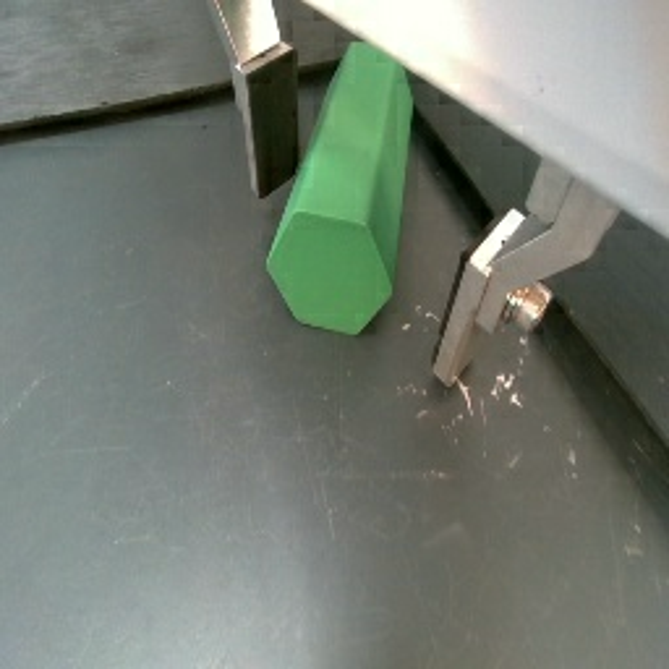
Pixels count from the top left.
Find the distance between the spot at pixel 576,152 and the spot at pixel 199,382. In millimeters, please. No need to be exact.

About 112 mm, straight-line.

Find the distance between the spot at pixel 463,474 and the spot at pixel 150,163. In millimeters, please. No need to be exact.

About 179 mm, straight-line.

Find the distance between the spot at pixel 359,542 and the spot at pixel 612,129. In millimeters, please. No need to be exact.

About 86 mm, straight-line.

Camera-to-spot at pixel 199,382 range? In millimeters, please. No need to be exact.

Maybe 134 mm.

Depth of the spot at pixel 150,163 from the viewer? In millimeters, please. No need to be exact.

The depth is 201 mm.

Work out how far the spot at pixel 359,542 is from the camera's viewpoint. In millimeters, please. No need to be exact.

I'd estimate 107 mm.

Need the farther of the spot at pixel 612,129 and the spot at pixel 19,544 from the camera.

The spot at pixel 19,544 sits farther back.

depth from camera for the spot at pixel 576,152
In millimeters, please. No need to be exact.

63 mm, roughly.

